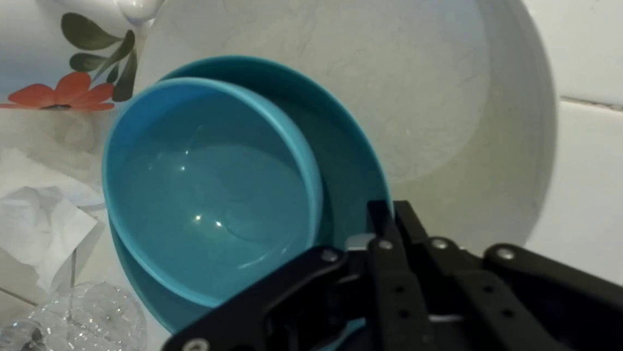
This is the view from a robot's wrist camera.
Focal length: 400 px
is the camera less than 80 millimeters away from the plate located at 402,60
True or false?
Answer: false
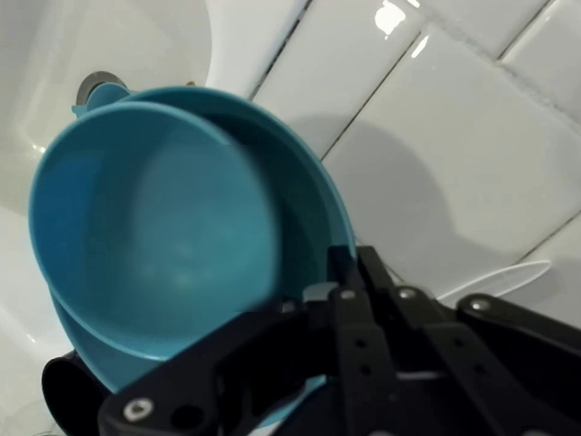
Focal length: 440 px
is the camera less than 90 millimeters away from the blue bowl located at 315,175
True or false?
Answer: false
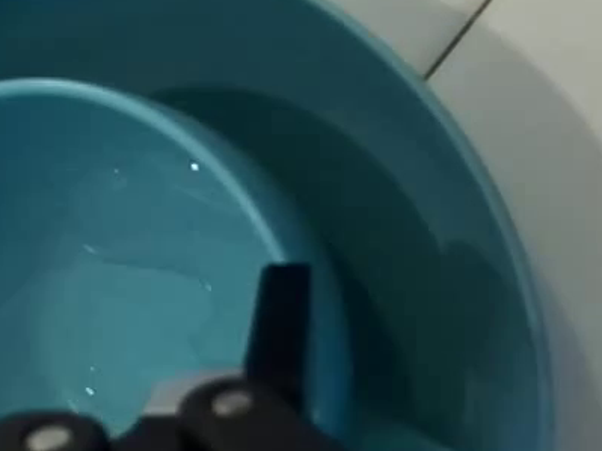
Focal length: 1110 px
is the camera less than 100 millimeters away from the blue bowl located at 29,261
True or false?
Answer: false
